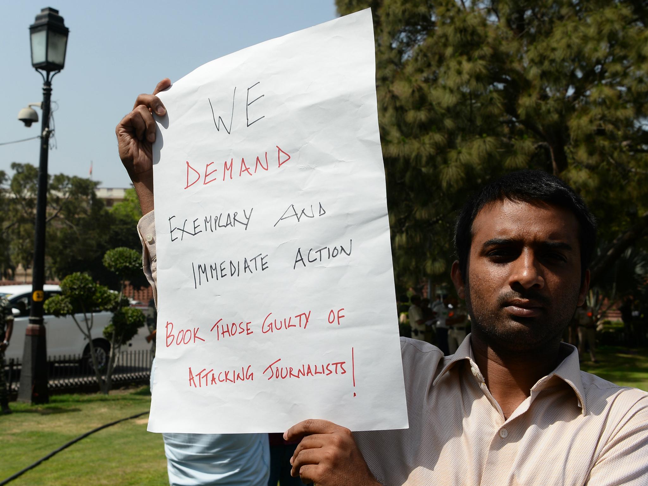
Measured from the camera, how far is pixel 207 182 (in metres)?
1.67

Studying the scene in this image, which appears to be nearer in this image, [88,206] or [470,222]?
[470,222]

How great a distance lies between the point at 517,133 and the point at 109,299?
824 cm

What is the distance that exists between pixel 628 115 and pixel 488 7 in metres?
3.87

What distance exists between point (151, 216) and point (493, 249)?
1002mm

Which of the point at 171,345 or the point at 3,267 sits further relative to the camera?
the point at 3,267

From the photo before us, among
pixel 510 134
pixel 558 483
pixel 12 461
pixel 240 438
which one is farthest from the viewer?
pixel 510 134

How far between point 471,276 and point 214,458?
1.07m

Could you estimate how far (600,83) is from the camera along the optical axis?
403 inches

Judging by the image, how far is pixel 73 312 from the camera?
10.1 m

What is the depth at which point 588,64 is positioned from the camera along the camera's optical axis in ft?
34.4

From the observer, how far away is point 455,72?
1065 centimetres

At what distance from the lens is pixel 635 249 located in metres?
20.5

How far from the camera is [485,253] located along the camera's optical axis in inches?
61.6

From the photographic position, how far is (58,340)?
1171 cm

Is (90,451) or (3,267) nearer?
(90,451)

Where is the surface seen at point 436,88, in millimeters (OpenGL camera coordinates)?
(2018, 2765, -10883)

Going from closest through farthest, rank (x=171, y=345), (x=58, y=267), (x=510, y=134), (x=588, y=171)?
(x=171, y=345) → (x=588, y=171) → (x=510, y=134) → (x=58, y=267)

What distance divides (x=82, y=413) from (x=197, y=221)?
25.3ft

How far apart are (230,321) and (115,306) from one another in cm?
989

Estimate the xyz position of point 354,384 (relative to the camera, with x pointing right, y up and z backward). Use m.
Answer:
(0.07, -0.33, -1.41)

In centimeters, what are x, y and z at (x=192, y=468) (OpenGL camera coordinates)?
(-44, -76, -205)

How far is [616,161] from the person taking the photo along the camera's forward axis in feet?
33.3
